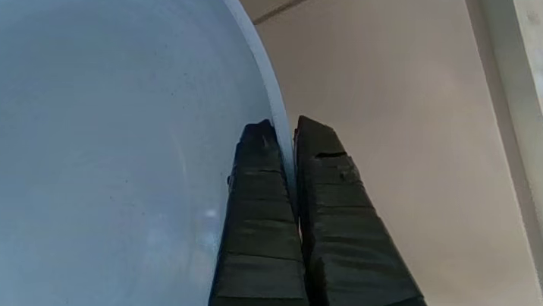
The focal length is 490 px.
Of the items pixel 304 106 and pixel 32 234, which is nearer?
pixel 32 234

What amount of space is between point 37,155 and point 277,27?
293mm

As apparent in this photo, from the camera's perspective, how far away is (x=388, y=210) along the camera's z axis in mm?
423

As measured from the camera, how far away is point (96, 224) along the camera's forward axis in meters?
0.181

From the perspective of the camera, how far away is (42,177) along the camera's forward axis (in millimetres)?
189

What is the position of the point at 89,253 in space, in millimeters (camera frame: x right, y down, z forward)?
(-68, 38, 182)

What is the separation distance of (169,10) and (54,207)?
0.089 metres

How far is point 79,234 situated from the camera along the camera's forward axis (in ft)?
0.602

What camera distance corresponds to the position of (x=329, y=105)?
0.430 m

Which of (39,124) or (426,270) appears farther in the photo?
(426,270)

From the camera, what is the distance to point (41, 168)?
0.189 meters

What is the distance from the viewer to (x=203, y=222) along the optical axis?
16.4 centimetres

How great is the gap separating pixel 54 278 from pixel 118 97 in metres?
0.074

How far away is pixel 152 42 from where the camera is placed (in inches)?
6.65

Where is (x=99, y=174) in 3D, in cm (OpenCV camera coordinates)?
(-6.4, 0.8, 18.1)

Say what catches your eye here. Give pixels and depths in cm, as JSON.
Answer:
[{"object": "blue plate", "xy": [23, 168], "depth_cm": 19.1}]

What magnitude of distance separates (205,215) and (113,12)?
0.079 m
